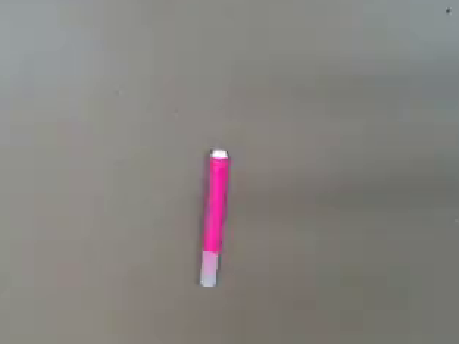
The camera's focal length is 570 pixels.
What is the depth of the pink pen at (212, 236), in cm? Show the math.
True size: about 13.4 cm
Edges: (208, 287), (220, 151)
Size in the image = sqrt((220 - 208)^2 + (287 - 151)^2) = 137 px
Depth = focal length * true size / size in the image = 570 * 13.4 / 137 = 55.8 cm
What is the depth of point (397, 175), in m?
0.53
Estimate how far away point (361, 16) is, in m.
0.50
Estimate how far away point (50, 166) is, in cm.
54.1
